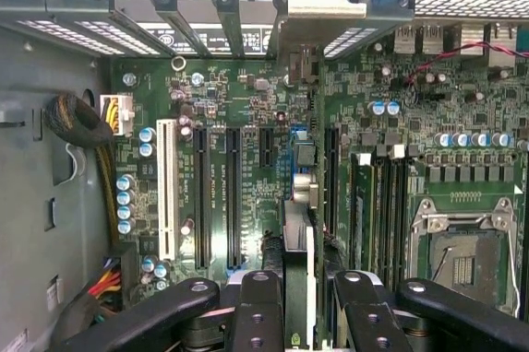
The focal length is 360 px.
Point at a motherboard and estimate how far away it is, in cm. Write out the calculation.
Location: (426, 144)
Endpoints: (116, 157), (527, 176)
Size in pixels = √((527 - 116)² + (176 - 157)²) = 411 px
True size ≈ 27.4 cm
Distance = focal length · true size / size in pixels = 360 · 27.4 / 411 = 24.0 cm
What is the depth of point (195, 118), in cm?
22.9
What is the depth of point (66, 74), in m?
0.182
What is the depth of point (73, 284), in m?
0.189
